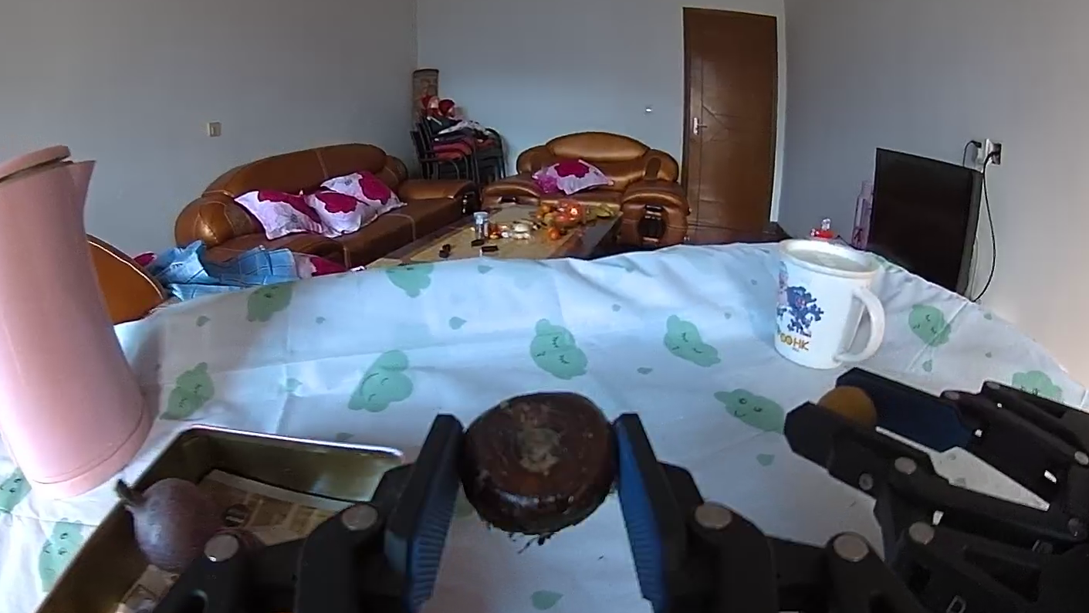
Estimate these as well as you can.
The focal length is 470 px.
Would shifting the dark television a little to the left in the picture bring it closer to the dark brown round fruit at x=539, y=454 there? -> yes
Turn the picture a quarter turn clockwise: would the dark television be above or below the dark brown round fruit at x=539, y=454? -> below
